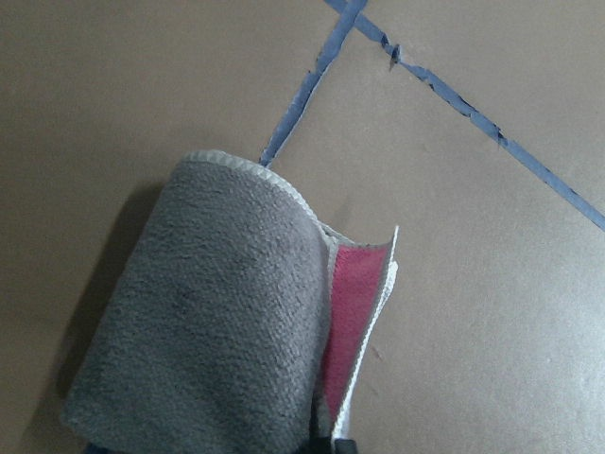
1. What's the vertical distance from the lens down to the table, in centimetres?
22.0cm
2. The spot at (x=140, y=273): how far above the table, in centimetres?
3.1cm
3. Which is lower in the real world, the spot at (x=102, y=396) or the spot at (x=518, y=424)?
the spot at (x=518, y=424)
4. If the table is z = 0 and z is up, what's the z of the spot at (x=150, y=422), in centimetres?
4.5cm
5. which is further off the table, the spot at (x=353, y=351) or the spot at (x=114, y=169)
the spot at (x=353, y=351)
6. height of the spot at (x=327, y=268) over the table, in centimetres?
3.9cm
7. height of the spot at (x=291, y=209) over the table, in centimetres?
4.4cm
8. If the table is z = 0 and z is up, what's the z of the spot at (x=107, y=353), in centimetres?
3.2cm
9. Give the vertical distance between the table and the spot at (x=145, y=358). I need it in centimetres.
4.0cm
